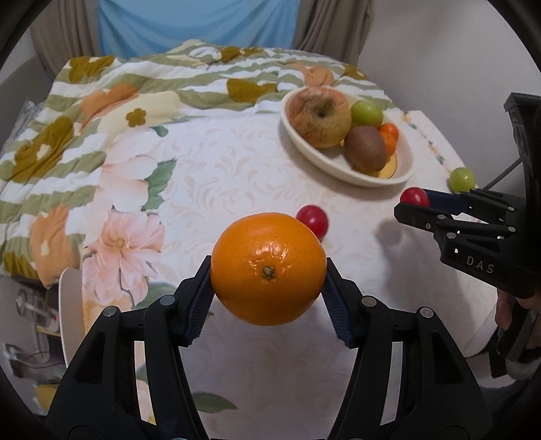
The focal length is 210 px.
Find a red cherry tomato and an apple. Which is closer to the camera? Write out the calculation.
Red cherry tomato: at (312, 216), depth ≈ 17.2 cm
Apple: at (318, 112), depth ≈ 19.7 cm
Comparison: 17.2 < 19.7
Closer to the camera: red cherry tomato
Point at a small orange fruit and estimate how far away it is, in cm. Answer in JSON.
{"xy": [269, 262], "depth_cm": 8.1}
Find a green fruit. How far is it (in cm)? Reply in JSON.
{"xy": [365, 112], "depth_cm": 24.3}
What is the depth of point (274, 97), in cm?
53.6
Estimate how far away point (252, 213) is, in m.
0.19
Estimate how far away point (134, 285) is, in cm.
14.2
